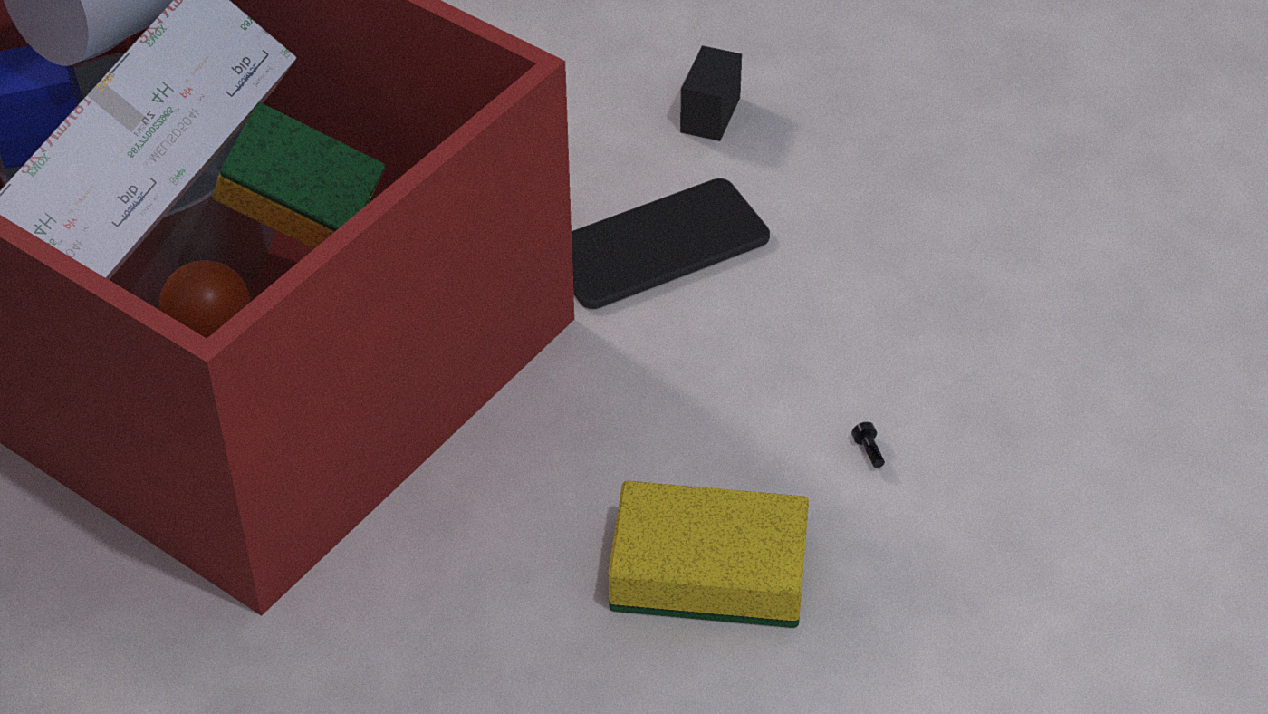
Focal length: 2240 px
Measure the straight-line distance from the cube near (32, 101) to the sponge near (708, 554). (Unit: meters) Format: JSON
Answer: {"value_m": 0.51}
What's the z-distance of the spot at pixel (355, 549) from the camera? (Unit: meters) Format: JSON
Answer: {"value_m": 1.35}
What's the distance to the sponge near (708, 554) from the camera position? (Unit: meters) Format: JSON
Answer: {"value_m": 1.30}
